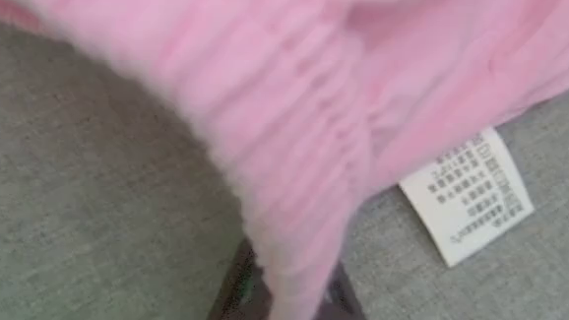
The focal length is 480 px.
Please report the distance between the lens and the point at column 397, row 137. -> 10.9 centimeters
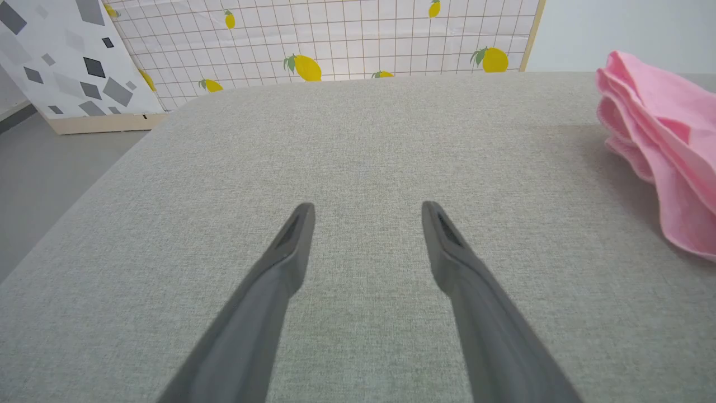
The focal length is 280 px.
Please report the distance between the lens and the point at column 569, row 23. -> 88.1 centimeters
